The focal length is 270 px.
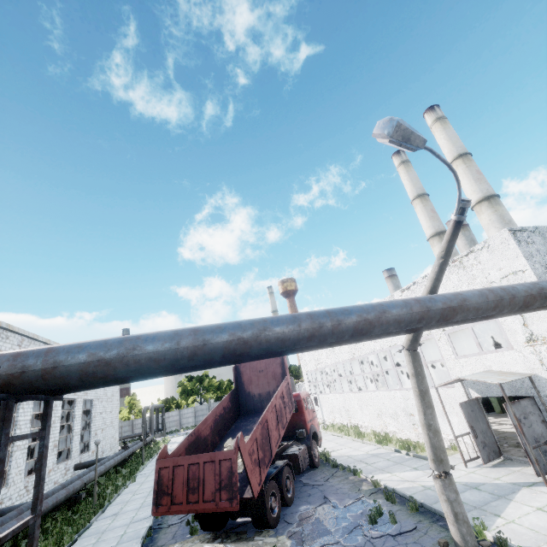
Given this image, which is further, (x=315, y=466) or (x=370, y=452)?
(x=370, y=452)

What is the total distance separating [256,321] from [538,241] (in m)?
11.8

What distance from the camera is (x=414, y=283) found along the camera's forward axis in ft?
47.7

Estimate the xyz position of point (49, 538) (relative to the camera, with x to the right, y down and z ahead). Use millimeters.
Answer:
(-9299, 10999, 11336)

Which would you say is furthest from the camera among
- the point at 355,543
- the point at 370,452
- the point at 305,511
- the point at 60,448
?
the point at 60,448

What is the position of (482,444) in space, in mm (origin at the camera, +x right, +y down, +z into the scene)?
(8244, 6726, 10789)

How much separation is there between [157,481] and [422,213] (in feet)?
131

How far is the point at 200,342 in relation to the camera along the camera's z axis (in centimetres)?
401

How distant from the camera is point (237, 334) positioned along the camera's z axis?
13.7ft

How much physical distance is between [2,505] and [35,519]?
2110cm

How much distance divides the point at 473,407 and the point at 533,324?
171 inches

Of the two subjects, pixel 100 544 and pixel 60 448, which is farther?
pixel 60 448

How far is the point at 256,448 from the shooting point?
918 cm

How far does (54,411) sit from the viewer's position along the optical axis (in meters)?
22.9

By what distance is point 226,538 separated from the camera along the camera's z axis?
9.04 meters

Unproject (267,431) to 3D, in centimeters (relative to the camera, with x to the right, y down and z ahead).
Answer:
(-21, 591, 1025)

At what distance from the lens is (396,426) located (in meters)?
16.9

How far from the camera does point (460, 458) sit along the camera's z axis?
11781 millimetres

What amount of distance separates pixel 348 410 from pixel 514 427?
48.5 feet

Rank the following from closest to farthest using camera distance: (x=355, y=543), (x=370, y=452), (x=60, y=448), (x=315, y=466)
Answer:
(x=355, y=543) < (x=315, y=466) < (x=370, y=452) < (x=60, y=448)

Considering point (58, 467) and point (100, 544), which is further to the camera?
point (58, 467)

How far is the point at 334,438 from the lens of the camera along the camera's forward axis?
20.4 meters

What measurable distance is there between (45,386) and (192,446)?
28.9ft
